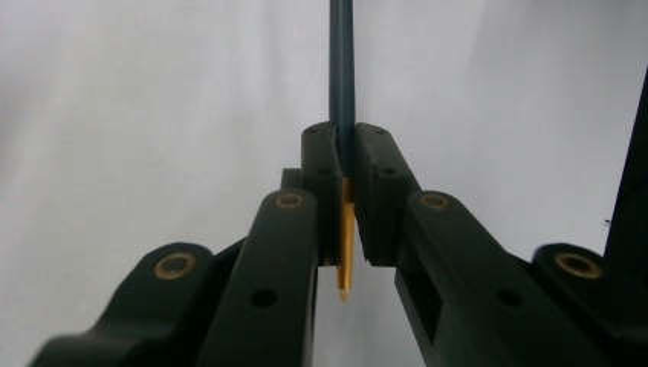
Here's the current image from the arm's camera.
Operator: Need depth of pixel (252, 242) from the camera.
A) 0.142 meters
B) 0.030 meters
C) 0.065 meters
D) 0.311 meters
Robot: C) 0.065 meters
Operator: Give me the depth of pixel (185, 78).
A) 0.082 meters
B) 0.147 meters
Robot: B) 0.147 meters
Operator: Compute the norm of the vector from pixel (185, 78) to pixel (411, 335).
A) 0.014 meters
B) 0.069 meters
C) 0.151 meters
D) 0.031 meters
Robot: C) 0.151 meters
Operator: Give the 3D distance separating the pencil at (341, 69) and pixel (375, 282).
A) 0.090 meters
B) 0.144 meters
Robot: A) 0.090 meters
